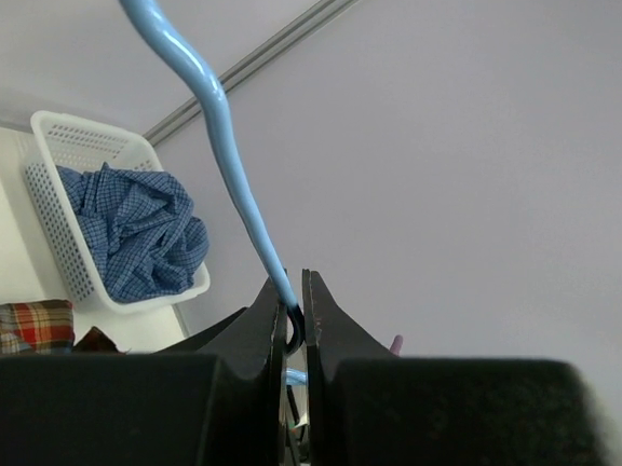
less depth (the spot at [478, 195] vs the spot at [292, 153]) = the spot at [478, 195]
the spot at [321, 11] observed depth = 80.2 centimetres
the spot at [142, 190] / the spot at [259, 105] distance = 31.3 centimetres
the spot at [264, 25] depth value = 79.2 centimetres
Euclidean distance the spot at [321, 11] to the spot at [264, 25] = 11.4 centimetres
more distant: the spot at [142, 190] or the spot at [259, 105] = the spot at [259, 105]
distance from camera to the spot at [241, 240] = 89.2 centimetres
